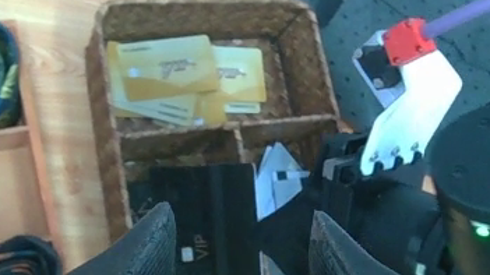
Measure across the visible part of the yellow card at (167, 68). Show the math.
True size ≈ 5.2 cm
Opposite edges: (164, 39), (171, 96)
Size in the image = √((171 - 164)² + (96 - 39)²) = 57 px
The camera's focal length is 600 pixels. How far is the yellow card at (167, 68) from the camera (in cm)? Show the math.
Distance from the camera = focal length · true size / size in the image = 600 · 5.2 / 57 = 54.7 cm
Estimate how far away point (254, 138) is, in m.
0.52
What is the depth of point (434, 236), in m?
0.29
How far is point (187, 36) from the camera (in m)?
0.55
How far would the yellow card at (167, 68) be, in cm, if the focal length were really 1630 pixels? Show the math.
Distance from the camera = focal length · true size / size in the image = 1630 · 5.2 / 57 = 148.7 cm
